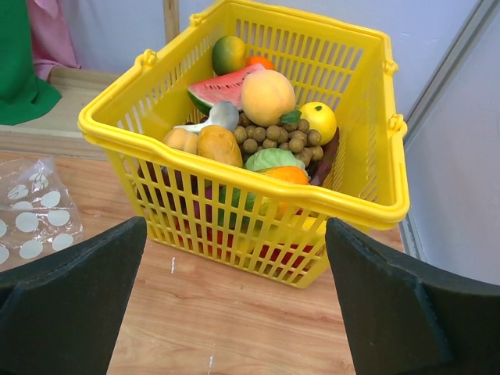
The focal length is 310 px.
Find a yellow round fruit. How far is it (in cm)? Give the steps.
Position in the image: (320, 116)
Edges: (308, 103), (332, 137)
Size in pixels = √((332 - 308)² + (137 - 103)²) = 42 px
Real size ≈ 7.5 cm
Distance = focal length · real size / size in pixels = 310 · 7.5 / 42 = 55.4 cm
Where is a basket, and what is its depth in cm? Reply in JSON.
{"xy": [337, 64], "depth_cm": 58.9}
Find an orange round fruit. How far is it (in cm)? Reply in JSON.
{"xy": [252, 60], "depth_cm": 57.5}
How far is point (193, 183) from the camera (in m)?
0.317
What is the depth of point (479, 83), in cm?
51.3
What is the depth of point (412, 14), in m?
0.558
